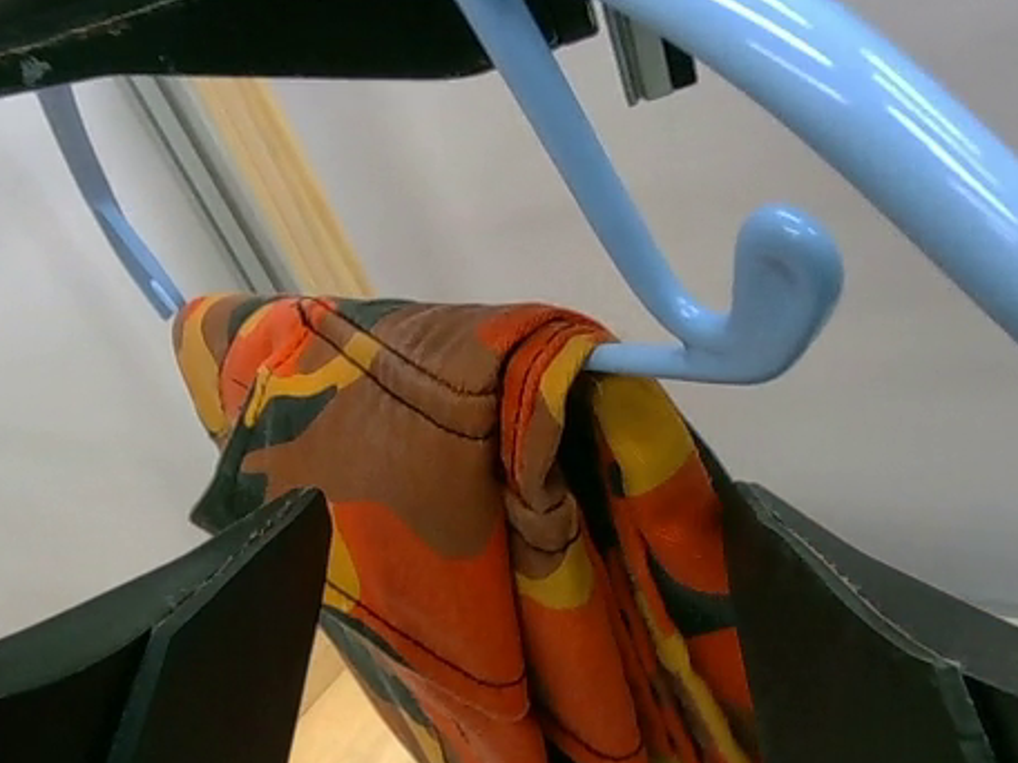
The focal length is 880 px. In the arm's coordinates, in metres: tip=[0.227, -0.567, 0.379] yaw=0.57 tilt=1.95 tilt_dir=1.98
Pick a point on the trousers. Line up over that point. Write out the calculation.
Trousers: pixel (527, 532)
Going straight down, the gripper lands at: (521, 508)
Error right in the image ≈ 0.002 m
Error up in the image ≈ -0.008 m
Image right, in the arm's axes = (cos(yaw), sin(yaw)) = (cos(0.57), sin(0.57)) = (0.842, 0.540)
Image up, in the arm's axes = (-sin(yaw), cos(yaw)) = (-0.540, 0.842)
Move = error right · image right + error up · image up = 0.002 · (0.842, 0.540) + (-0.008) · (-0.540, 0.842) = (0.006, -0.006) m
New position = tip + move = (0.227, -0.567) + (0.006, -0.006) = (0.233, -0.573) m
Distance to move = √(0.006² + (-0.006)²) = 0.008 m
Already lined up (within 0.02 m)? 0.008 < 0.02, so yes
